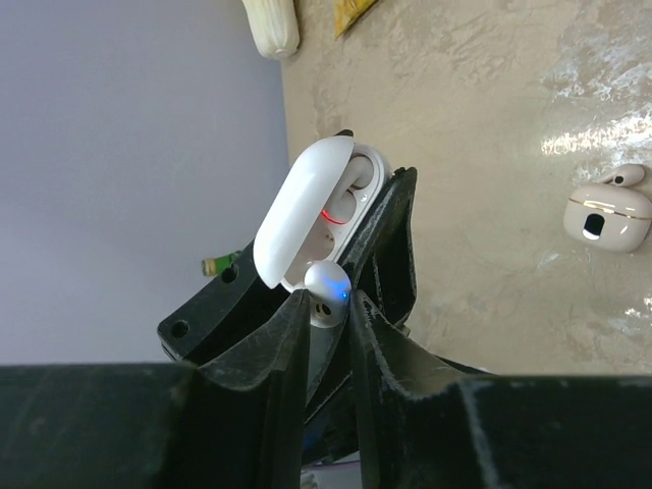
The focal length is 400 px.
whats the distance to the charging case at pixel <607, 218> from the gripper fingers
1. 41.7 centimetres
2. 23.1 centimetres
2
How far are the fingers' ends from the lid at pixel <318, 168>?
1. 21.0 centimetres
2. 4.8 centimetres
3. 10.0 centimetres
2
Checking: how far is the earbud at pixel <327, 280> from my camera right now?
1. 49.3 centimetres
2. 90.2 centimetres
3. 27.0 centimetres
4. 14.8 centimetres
4
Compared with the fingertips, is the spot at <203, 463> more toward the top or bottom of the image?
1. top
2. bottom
2
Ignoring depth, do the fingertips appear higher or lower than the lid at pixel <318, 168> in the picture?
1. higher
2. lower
2
